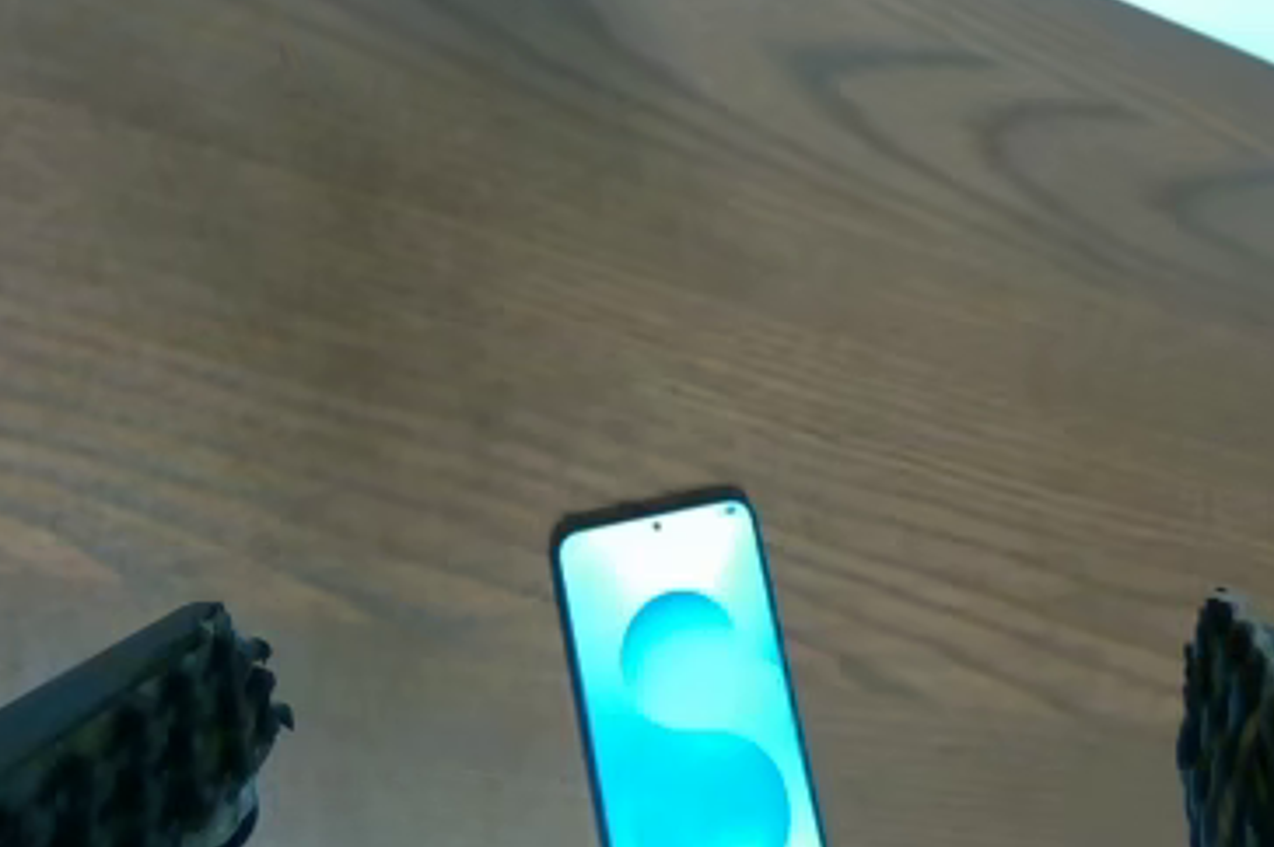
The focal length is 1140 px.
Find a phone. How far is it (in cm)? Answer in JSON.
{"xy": [708, 810], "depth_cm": 37.4}
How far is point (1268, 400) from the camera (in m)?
0.543
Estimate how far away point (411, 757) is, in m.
0.351
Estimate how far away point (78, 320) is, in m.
0.349
